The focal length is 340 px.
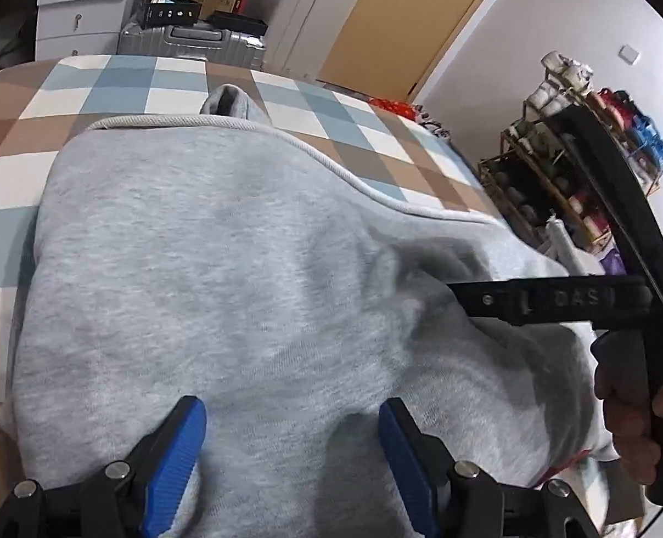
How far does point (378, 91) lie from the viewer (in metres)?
1.990

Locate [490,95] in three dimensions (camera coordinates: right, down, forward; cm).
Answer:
(88.9, -97.6, 154.9)

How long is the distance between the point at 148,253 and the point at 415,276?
0.405 feet

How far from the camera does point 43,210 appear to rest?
10.2 centimetres

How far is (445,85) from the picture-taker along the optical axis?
181.0 centimetres

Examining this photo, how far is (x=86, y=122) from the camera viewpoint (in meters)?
0.232

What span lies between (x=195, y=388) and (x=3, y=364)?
0.108 m

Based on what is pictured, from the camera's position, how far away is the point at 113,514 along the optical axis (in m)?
0.045

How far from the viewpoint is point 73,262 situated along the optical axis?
0.311 ft

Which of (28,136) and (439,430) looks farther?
(28,136)

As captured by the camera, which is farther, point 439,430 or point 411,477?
point 439,430

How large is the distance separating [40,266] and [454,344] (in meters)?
0.173

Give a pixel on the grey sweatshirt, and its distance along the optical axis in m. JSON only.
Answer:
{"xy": [236, 286], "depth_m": 0.127}

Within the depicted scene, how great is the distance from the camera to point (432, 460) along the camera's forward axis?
0.076 m

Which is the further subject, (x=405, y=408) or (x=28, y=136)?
(x=28, y=136)

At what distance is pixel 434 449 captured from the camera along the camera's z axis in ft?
0.264

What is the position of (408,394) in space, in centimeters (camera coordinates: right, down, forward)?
(3.1, 4.8, 12.5)

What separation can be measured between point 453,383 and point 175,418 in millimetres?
108
